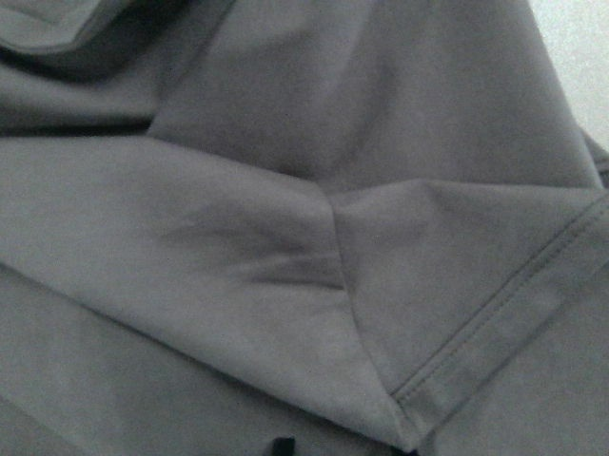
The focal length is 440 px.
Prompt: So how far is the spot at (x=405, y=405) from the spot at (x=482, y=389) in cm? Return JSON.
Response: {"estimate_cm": 2.8}

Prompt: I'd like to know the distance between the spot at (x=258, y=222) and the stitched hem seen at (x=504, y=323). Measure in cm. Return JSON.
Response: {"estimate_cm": 9.0}

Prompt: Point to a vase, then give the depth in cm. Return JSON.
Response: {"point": null, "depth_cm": null}

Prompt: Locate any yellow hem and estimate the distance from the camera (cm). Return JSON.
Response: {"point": null, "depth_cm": null}

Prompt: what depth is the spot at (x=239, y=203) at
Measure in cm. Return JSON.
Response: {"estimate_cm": 14.5}

